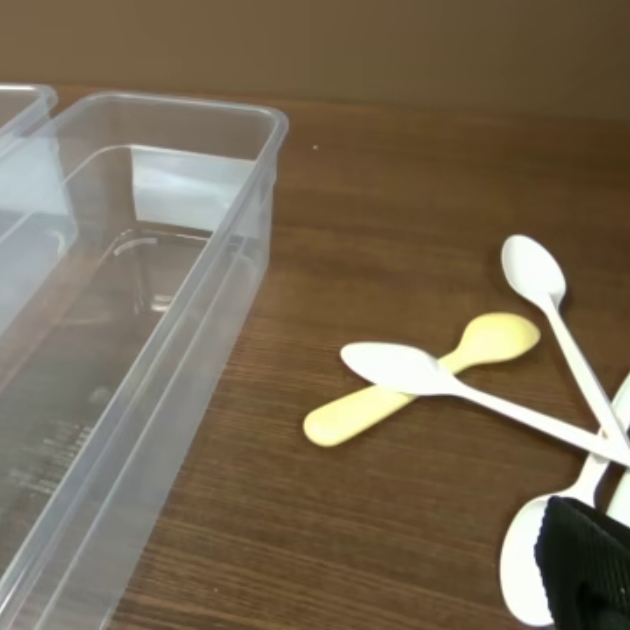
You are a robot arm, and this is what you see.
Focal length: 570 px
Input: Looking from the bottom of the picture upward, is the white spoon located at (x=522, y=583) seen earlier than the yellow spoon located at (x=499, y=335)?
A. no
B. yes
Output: B
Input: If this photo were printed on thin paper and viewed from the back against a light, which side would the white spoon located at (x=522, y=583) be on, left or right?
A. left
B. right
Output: A
